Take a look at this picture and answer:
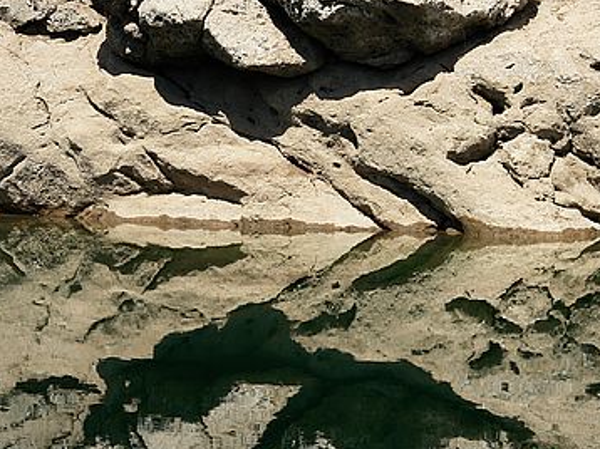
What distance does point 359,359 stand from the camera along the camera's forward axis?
34.4 ft

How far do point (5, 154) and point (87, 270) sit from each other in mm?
4313

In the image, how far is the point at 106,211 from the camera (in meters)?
18.5

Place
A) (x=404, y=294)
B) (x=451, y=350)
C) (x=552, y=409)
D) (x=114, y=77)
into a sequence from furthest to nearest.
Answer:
(x=114, y=77), (x=404, y=294), (x=451, y=350), (x=552, y=409)

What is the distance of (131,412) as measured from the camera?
9.08 metres

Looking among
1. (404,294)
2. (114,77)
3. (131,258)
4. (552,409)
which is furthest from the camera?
(114,77)

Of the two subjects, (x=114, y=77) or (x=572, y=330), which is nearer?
(x=572, y=330)

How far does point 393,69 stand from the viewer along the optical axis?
1812 centimetres

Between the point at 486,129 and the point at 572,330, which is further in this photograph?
the point at 486,129

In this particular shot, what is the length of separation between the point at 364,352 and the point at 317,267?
4412mm

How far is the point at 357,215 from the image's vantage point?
17779mm

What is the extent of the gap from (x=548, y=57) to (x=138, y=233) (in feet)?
17.5

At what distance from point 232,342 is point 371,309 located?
5.62ft

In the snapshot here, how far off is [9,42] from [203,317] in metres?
8.25

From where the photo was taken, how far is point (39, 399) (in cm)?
938

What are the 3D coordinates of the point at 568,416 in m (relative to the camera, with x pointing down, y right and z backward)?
(1.16, 1.62, -8.75)

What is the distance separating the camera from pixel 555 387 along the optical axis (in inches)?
374

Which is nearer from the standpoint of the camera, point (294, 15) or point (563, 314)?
point (563, 314)

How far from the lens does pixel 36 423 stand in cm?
878

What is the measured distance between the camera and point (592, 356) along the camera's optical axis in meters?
10.4

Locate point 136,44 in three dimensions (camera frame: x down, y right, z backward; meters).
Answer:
(-2.23, -2.02, -18.59)

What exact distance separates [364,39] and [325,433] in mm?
9939

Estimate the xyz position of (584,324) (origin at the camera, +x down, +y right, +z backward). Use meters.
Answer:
(0.80, 2.27, -11.61)
